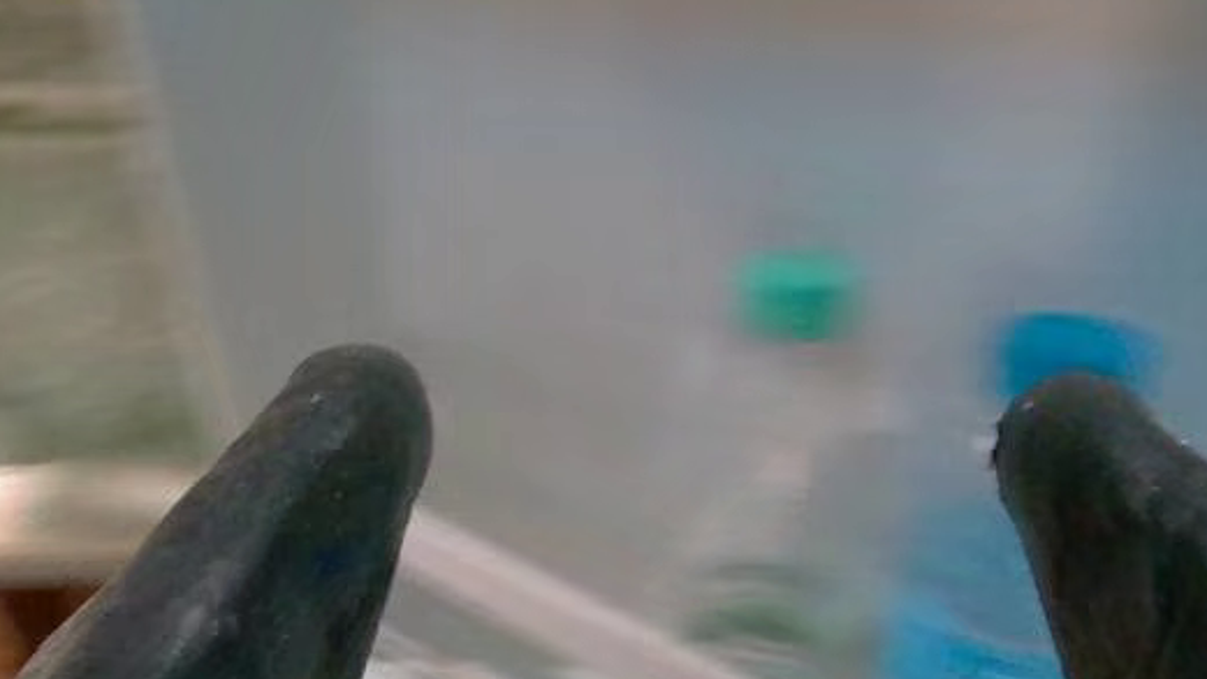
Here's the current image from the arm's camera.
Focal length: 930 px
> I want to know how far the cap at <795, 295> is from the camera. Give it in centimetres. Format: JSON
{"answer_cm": 24.3}
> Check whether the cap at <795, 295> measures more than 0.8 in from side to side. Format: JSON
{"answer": true}
